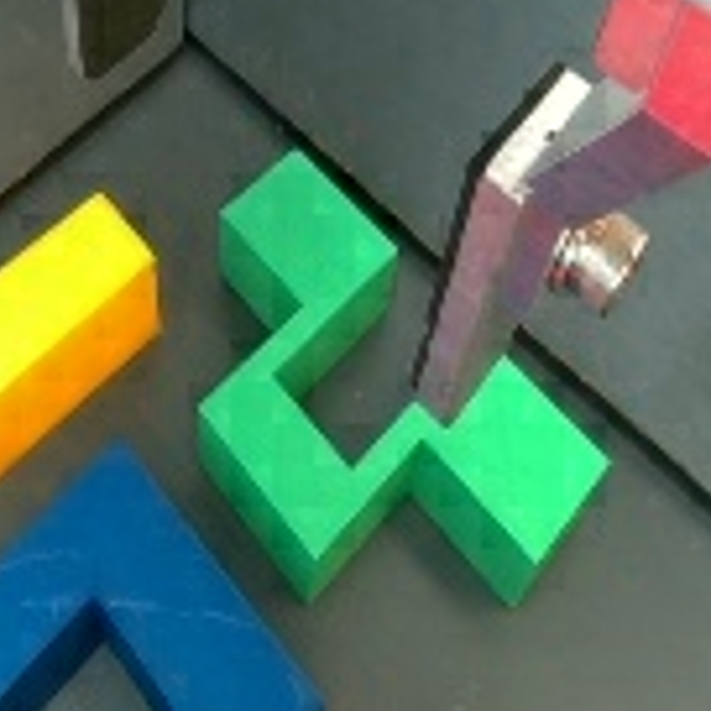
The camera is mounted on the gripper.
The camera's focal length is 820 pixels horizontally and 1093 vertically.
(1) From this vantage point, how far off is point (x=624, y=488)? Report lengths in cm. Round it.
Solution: 34 centimeters
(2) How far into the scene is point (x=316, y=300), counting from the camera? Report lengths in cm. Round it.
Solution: 33 centimeters
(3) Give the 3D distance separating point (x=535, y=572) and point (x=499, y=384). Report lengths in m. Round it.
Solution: 0.05 meters
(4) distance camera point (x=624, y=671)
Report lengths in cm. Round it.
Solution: 31 centimeters
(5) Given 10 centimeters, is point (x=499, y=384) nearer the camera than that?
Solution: no
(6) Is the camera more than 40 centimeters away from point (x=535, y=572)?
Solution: no
